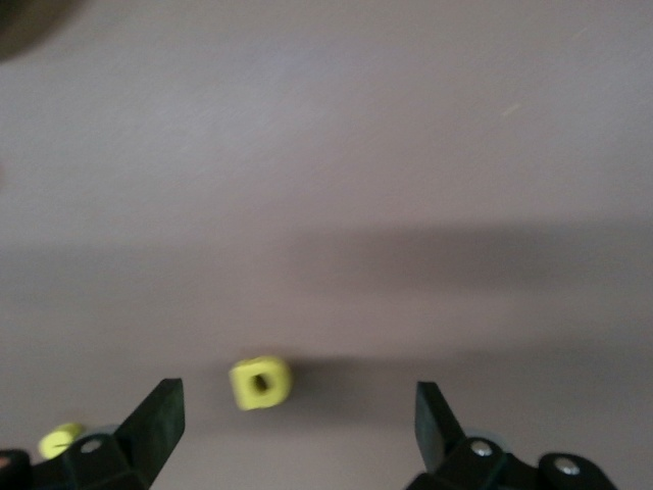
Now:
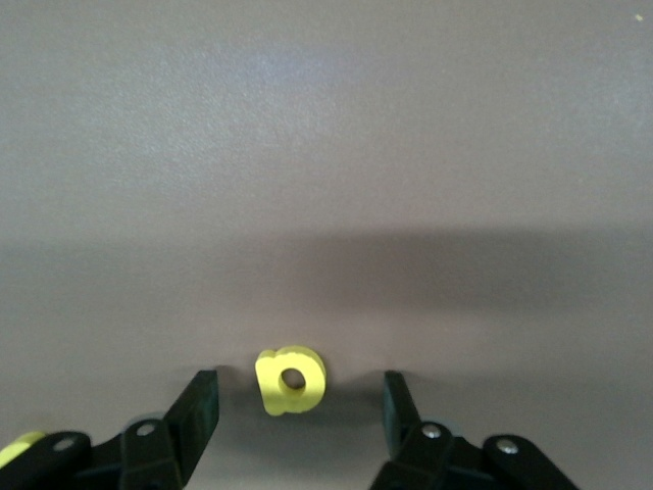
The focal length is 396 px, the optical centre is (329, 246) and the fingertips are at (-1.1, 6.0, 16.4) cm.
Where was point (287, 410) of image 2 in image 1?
[258, 406]
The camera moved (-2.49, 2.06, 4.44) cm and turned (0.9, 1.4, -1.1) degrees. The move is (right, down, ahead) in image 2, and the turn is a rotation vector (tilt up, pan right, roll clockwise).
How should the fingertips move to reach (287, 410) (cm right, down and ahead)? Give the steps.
Match in image 1: (258, 406)
Lens distortion: small
Corrected for the turn = (258, 406) rotated by (-0.9, -1.4, 1.1) degrees = (244, 413)
Parallax in x = 244 - 287 = -43 px
Pixels from centre = 244 - 329 = -85 px
Depth = (focal length * move right - pixels from centre * move ahead) / parallax = (396 * (-2.49) - (-85) * 4.44) / (-43) = (-986.04 - (-377.4)) / (-43) = -608.64 / (-43) = 14.2 cm
Right of the camera = (x - centre x) * depth / focal length = (287 - 329) * 14.2 / 396 = -1.5 cm
Down from the camera = (y - centre y) * depth / focal length = (410 - 246) * 14.2 / 396 = 5.9 cm
From the fingertips = (right, down, depth) - fingertips = (-1.5, 5.9, 14.2) - (-1.1, 6.0, 16.4) = (-0.4, -0.1, -2.2) cm
Between the fingers? yes
